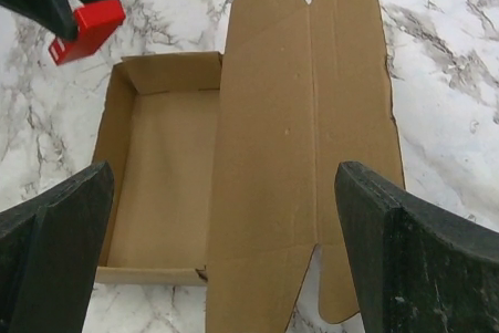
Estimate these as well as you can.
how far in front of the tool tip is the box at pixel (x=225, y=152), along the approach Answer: The forward offset of the box at pixel (x=225, y=152) from the gripper's fingertips along the approach axis is 3.8 inches.
